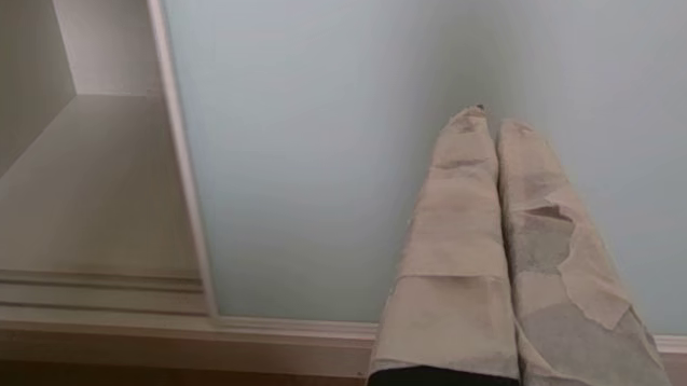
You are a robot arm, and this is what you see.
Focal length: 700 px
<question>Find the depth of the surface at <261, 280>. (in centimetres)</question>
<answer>approximately 88.0 centimetres</answer>
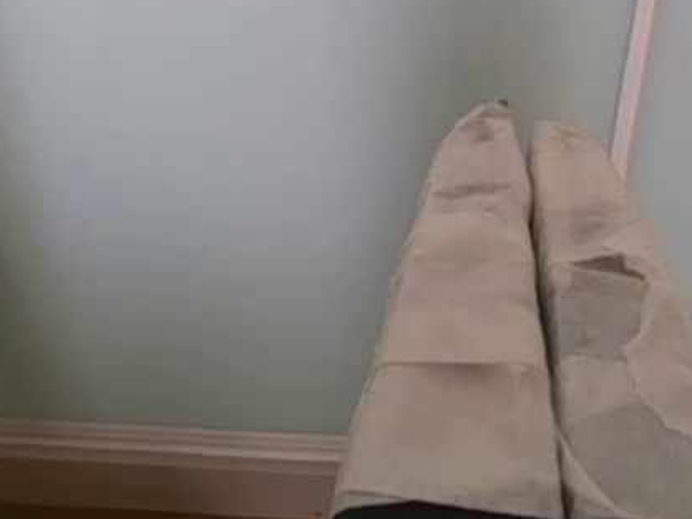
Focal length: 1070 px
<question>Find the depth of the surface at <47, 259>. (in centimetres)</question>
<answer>approximately 81.5 centimetres</answer>
